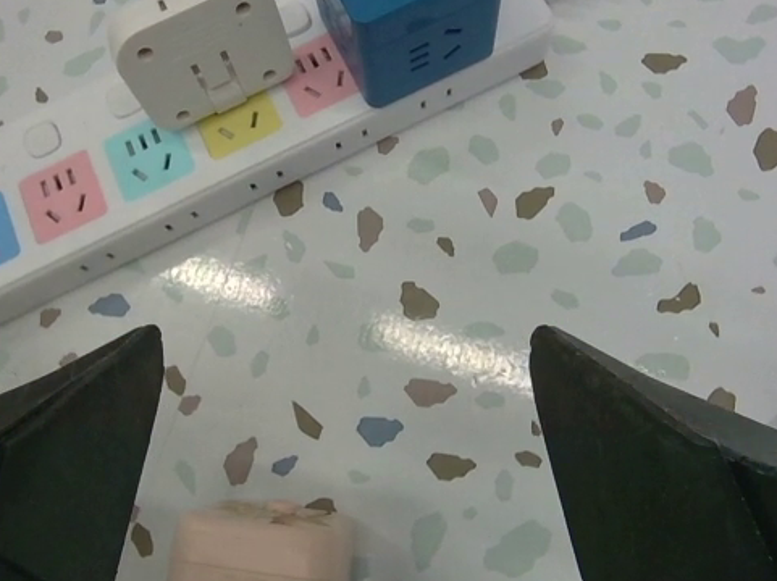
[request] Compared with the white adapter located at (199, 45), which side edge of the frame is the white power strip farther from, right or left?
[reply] right
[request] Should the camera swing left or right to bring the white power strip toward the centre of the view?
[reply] left
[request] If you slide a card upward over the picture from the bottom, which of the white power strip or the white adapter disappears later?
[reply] the white adapter
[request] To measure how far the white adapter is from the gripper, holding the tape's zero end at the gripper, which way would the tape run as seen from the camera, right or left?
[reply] left
